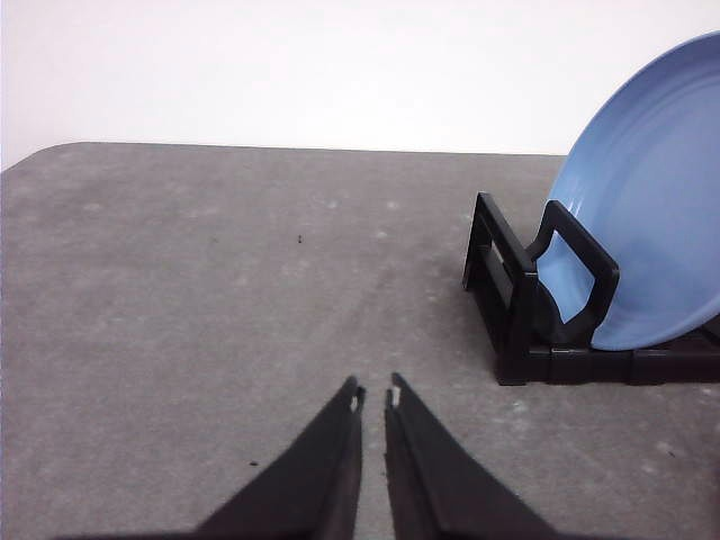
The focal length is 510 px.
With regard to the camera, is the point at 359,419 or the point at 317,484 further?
the point at 359,419

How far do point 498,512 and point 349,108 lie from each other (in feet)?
2.226

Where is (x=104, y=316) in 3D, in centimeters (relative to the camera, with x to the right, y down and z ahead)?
(-18.7, 3.3, 35.6)

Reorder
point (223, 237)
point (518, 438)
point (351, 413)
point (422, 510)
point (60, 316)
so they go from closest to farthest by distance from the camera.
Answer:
point (422, 510), point (351, 413), point (518, 438), point (60, 316), point (223, 237)

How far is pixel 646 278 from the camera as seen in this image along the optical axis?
325 millimetres

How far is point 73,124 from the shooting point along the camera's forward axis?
700 millimetres

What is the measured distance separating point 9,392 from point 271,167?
41.4 centimetres

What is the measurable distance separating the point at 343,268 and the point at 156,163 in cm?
34.9

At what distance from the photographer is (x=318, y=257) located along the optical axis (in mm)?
445

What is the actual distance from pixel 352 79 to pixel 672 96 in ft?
1.413

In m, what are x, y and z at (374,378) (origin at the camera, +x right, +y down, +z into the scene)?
(0.000, 0.067, 0.312)

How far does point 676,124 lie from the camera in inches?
13.32

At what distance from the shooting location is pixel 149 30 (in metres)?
0.646

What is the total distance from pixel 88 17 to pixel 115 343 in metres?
0.510

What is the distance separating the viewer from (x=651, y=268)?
0.323 m

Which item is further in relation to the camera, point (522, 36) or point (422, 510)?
point (522, 36)

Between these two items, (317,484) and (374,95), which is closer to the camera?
(317,484)

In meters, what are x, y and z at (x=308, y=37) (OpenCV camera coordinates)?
(-0.084, -0.296, 0.654)

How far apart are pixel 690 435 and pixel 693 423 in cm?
1.1

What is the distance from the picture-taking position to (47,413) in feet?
0.911

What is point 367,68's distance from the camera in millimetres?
675

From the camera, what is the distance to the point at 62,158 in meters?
0.644

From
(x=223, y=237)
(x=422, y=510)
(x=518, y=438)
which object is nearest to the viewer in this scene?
(x=422, y=510)
